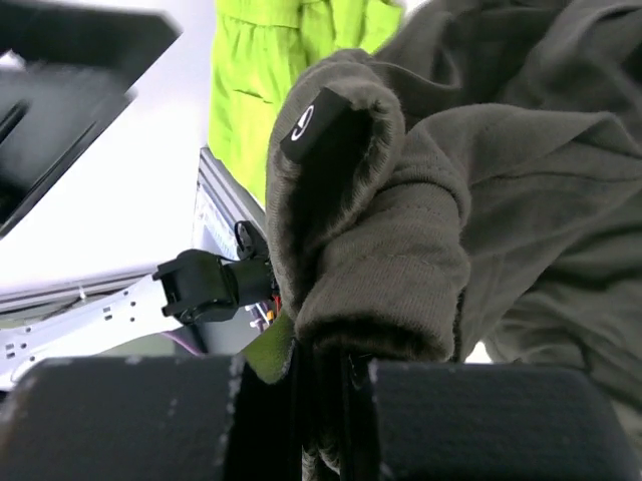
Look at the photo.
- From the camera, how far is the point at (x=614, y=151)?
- 159 millimetres
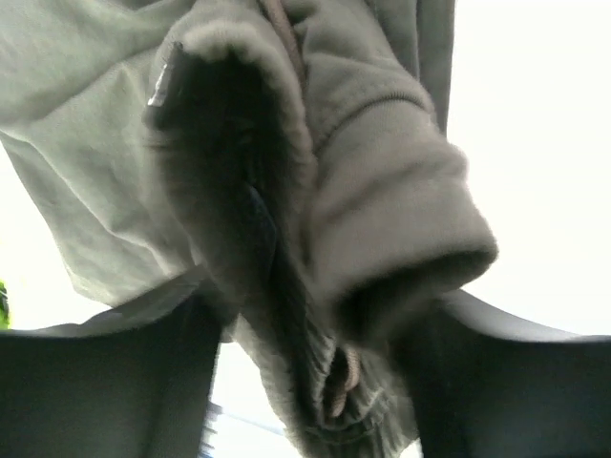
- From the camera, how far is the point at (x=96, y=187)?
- 200 millimetres
